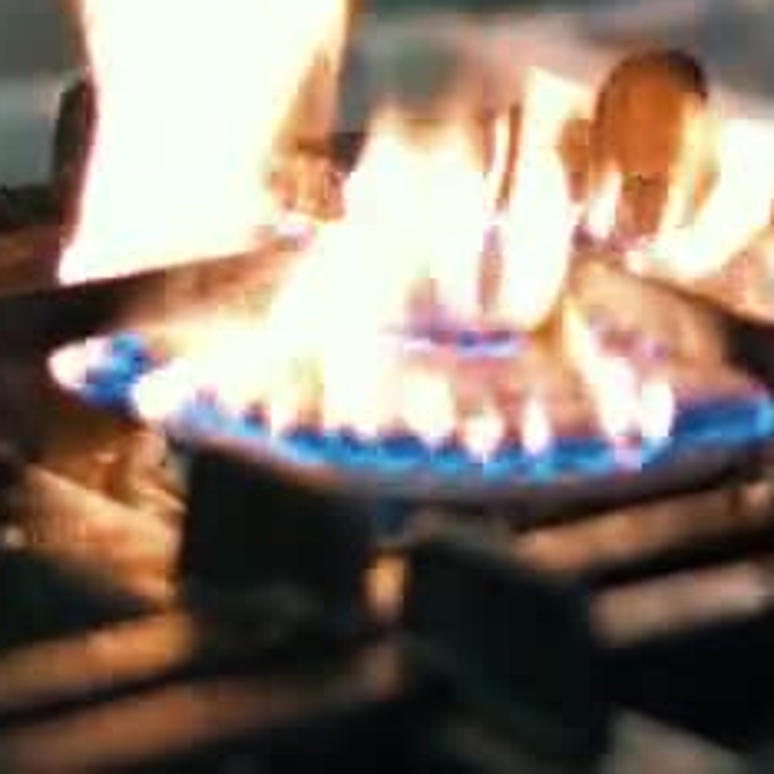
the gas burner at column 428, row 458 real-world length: 145 millimetres
